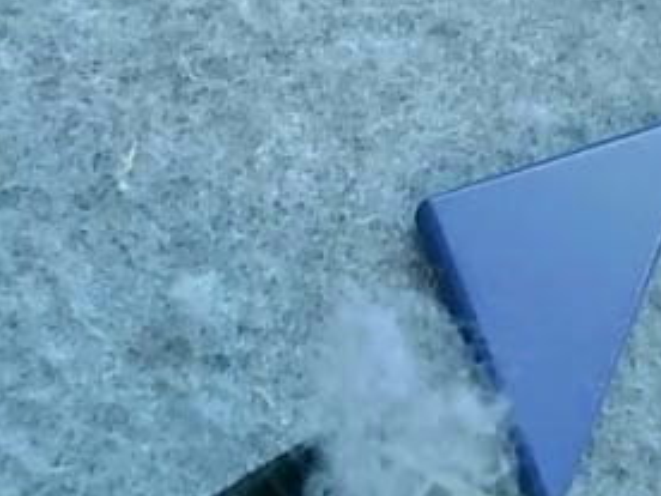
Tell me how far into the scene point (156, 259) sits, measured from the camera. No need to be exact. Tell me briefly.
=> Roughly 6 inches.
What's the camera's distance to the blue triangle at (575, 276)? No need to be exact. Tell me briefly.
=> The blue triangle at (575, 276) sits about 6 inches away.
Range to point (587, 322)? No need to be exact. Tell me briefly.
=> It's about 6 inches away.
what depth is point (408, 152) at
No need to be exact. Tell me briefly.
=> It's 6 inches away.
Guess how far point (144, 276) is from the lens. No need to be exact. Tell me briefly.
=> 6 inches, roughly.
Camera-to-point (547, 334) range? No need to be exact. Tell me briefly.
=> That's 6 inches.
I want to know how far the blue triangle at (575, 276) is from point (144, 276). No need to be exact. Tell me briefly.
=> Approximately 2 inches.
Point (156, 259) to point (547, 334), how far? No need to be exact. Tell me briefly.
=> They're about 2 inches apart.
